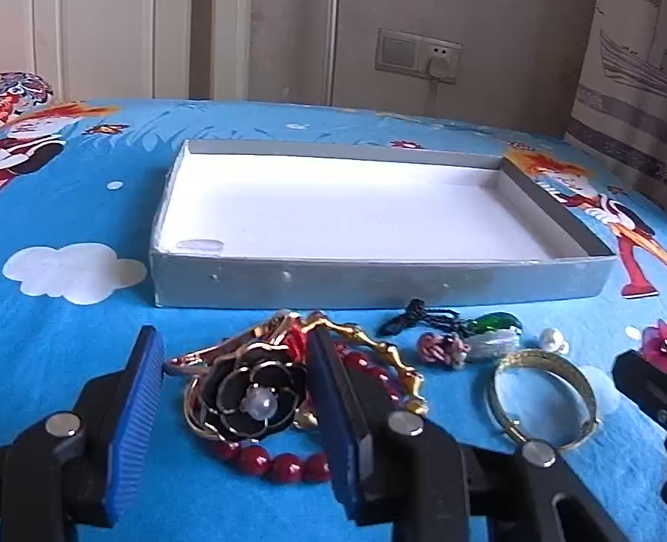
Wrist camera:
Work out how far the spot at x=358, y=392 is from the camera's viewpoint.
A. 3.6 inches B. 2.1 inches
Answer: A.
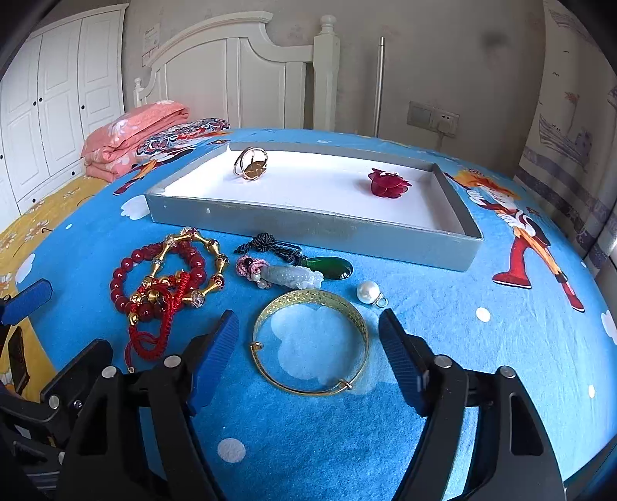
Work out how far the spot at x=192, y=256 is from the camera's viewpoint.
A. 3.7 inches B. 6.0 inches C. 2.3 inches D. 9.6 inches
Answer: B.
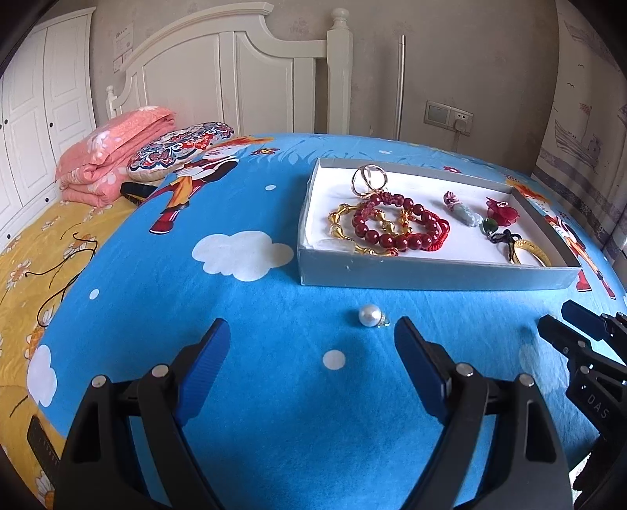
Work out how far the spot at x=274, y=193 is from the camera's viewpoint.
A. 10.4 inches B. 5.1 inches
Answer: A.
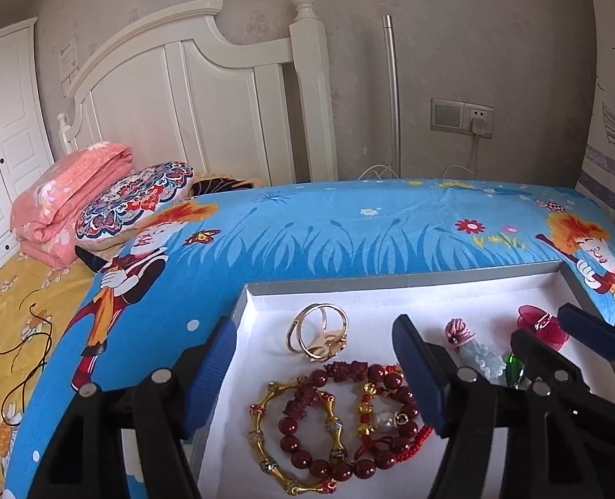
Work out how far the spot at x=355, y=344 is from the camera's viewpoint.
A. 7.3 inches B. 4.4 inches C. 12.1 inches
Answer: A.
